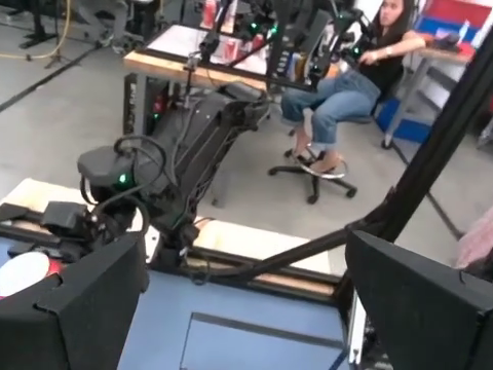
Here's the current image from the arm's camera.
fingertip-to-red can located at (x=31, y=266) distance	399 millimeters
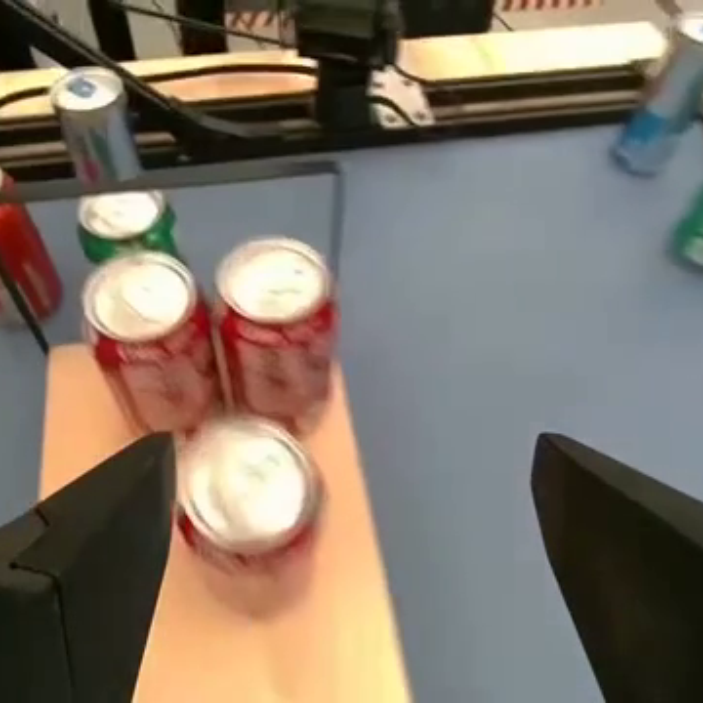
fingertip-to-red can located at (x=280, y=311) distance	205 millimeters
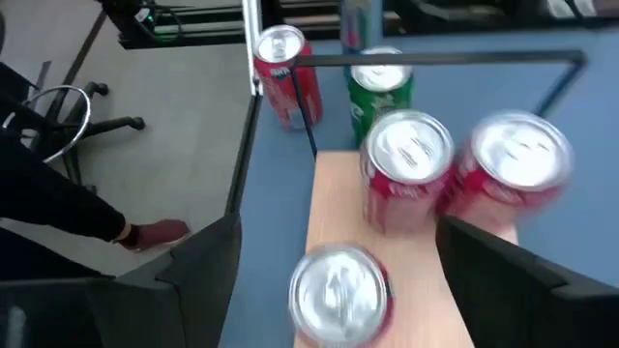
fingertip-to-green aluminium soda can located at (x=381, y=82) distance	210 millimeters
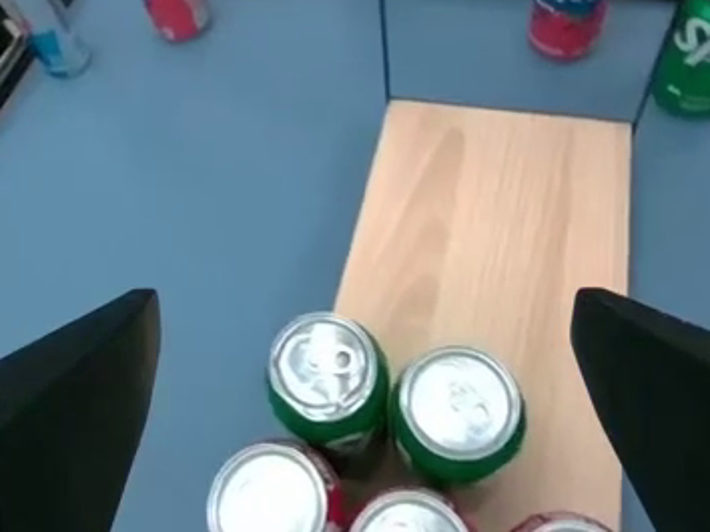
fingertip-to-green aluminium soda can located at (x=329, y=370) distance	209 millimeters
